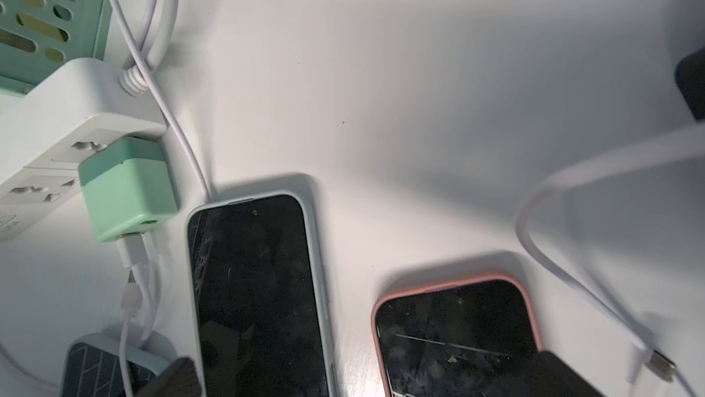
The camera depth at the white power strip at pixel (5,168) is 7.1 inches.
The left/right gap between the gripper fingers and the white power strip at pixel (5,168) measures 7.3 inches to the left.
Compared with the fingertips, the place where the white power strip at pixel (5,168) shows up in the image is higher.
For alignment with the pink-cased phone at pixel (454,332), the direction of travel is right.
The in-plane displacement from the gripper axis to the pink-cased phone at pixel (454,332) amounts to 1.8 inches to the right and 1.8 inches down.
